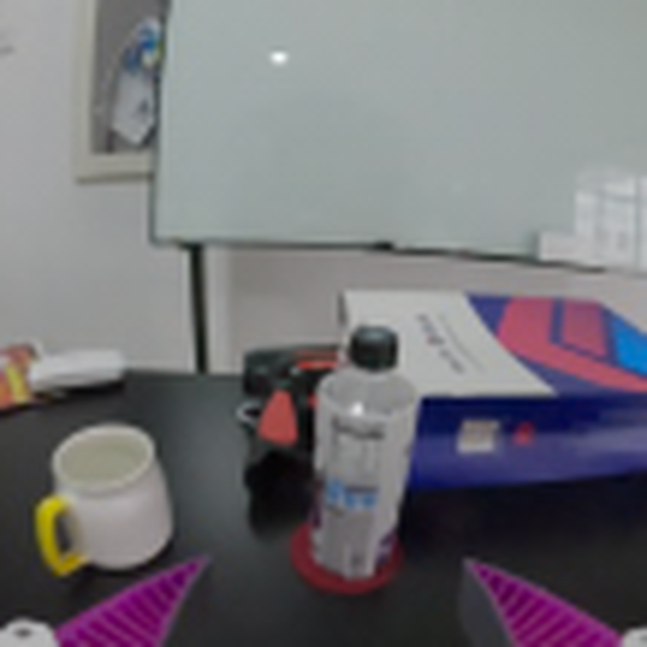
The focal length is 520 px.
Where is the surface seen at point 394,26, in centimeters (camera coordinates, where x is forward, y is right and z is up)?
(81.7, 12.2, 53.8)

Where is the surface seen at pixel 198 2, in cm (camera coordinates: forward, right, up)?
(79.7, -22.9, 59.2)

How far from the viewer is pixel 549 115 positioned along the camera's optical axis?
0.861 m

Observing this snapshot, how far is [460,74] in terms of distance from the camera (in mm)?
841

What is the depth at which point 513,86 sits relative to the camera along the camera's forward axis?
846 mm

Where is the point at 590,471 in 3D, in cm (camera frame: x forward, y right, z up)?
(49.1, 28.8, -15.5)

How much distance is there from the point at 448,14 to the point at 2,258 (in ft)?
4.429

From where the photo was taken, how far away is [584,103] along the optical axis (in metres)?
0.852

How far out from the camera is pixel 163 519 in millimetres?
374

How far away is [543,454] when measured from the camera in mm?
482

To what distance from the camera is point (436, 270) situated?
4.463 ft

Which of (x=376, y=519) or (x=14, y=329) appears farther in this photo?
(x=14, y=329)

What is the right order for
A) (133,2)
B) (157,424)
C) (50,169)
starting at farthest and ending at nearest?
(50,169) > (133,2) > (157,424)

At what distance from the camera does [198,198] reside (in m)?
0.894

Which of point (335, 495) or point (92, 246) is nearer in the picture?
point (335, 495)

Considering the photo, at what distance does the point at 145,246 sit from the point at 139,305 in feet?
0.570

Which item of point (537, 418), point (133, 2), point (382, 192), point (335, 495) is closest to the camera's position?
point (335, 495)

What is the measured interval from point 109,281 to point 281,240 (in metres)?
0.706

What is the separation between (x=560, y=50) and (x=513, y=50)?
0.104m

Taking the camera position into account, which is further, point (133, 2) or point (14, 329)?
point (14, 329)

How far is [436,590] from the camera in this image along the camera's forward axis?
1.172 ft

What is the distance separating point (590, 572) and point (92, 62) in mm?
1466

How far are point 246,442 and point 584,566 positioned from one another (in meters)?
0.360
